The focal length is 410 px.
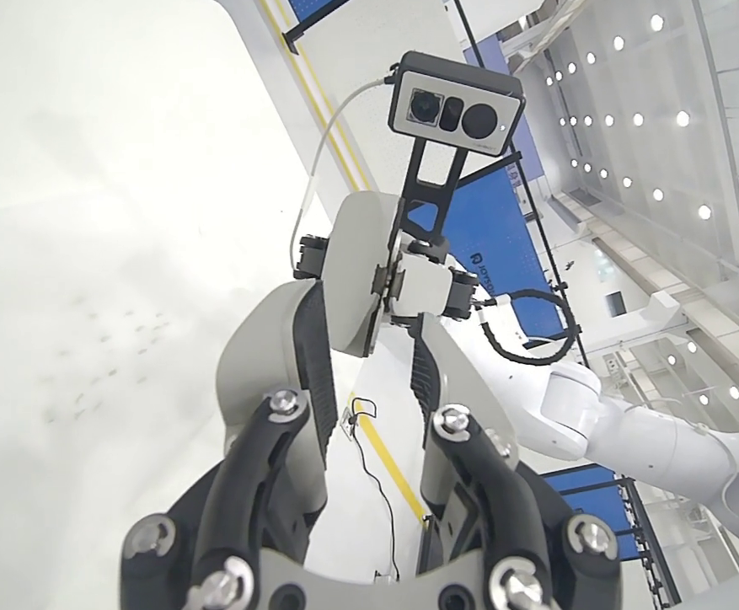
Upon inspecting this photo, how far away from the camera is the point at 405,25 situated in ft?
8.722

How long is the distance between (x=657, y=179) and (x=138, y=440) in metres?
6.984

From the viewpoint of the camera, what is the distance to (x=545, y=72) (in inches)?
246.27

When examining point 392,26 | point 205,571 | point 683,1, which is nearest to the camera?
point 205,571

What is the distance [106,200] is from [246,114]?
0.321m

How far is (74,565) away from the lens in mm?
223

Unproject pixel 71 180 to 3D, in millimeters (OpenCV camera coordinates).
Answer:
(-225, -94, 304)

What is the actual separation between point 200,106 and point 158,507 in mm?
441

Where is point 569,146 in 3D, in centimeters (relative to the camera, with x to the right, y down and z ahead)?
(333.2, -265.2, 667.2)

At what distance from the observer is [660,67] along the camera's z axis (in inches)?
189.20

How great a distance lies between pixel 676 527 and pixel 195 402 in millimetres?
5926

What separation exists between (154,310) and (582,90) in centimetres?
762.1

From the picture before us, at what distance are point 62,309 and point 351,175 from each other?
321.3 centimetres

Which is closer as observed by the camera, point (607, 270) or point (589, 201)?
point (607, 270)

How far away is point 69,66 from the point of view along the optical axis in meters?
0.333

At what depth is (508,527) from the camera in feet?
0.216

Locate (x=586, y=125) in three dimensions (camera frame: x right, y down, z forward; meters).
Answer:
(3.508, -2.893, 6.428)

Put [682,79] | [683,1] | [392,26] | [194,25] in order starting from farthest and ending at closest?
[682,79] → [683,1] → [392,26] → [194,25]

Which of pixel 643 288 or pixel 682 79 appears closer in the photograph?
pixel 682 79

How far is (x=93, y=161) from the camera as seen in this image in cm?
32.9

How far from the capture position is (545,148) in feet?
22.170

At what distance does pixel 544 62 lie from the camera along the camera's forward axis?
6214mm

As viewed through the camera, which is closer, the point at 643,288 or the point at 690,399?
the point at 690,399
